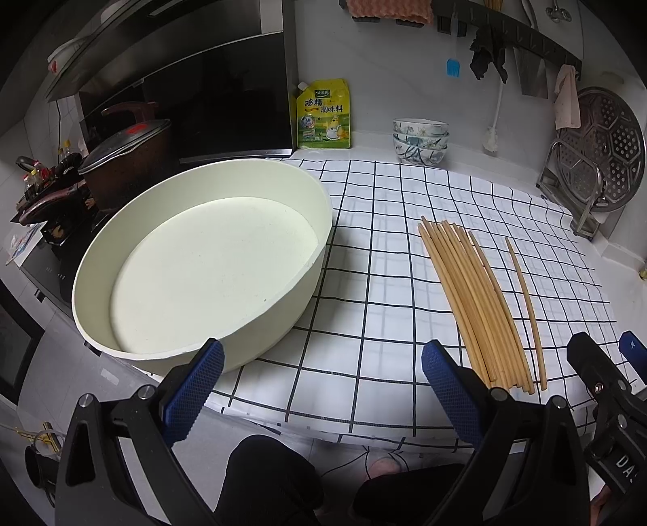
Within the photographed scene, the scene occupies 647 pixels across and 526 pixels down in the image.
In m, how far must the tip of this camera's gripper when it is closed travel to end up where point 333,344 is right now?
0.082

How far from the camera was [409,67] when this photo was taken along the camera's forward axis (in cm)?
38.4

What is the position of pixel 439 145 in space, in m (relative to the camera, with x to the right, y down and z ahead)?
(0.222, -0.240, 0.393)

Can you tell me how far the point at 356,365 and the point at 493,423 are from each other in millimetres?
147

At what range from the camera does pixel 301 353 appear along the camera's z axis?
0.200 metres

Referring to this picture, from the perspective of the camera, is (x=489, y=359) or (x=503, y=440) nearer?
(x=503, y=440)

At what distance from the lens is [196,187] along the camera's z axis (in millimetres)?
313

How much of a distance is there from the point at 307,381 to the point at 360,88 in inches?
22.83

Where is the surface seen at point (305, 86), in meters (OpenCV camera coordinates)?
(-0.042, -0.427, 0.456)

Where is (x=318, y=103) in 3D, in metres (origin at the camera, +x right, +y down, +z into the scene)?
(-0.012, -0.388, 0.478)

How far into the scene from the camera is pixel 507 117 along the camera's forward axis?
385 mm

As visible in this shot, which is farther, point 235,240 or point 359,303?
point 235,240

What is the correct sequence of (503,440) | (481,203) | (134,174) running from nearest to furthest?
(503,440) → (134,174) → (481,203)

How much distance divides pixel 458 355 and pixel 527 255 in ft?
0.751

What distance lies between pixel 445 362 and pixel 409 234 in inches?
9.62

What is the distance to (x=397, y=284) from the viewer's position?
0.252 m

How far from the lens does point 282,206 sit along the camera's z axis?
0.315m

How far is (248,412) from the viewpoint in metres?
0.161

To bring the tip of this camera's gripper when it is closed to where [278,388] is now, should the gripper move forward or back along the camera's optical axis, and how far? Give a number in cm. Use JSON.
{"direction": "forward", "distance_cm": 4.5}

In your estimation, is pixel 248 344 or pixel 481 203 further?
pixel 481 203

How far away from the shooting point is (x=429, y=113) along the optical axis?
1.485 feet

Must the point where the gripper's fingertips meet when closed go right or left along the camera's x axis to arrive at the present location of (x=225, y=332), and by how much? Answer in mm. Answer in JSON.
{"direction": "left", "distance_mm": 55}

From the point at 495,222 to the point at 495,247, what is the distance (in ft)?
0.245

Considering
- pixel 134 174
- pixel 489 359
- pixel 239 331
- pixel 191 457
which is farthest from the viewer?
pixel 191 457

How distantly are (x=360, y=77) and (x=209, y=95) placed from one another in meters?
0.352

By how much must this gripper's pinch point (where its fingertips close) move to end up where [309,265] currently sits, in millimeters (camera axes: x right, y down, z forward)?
(-9, -39, 32)

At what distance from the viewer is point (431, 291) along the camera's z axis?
24.5 cm
